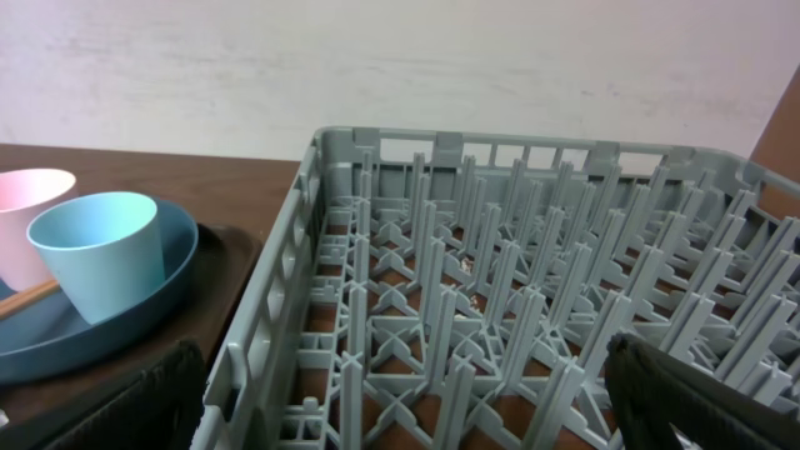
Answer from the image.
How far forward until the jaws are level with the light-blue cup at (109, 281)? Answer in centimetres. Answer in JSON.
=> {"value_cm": 16.0}
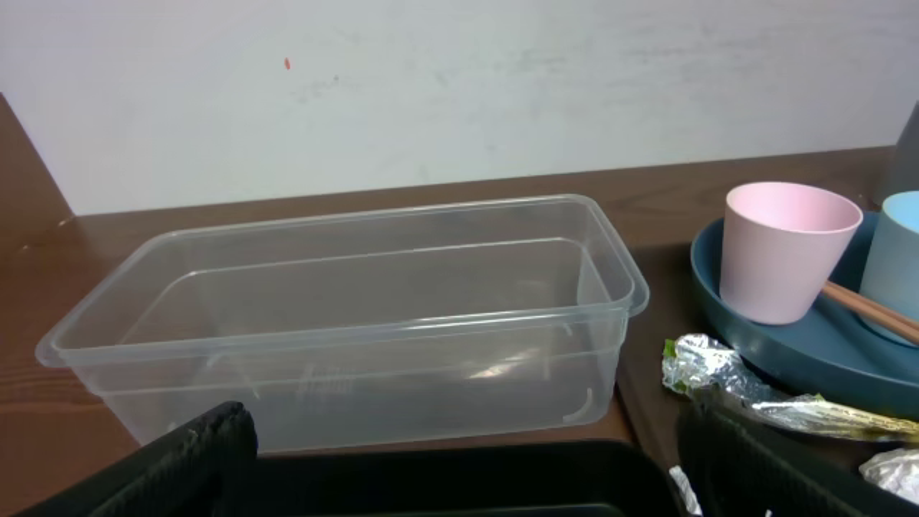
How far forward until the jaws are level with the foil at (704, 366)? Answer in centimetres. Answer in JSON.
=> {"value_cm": 16.0}
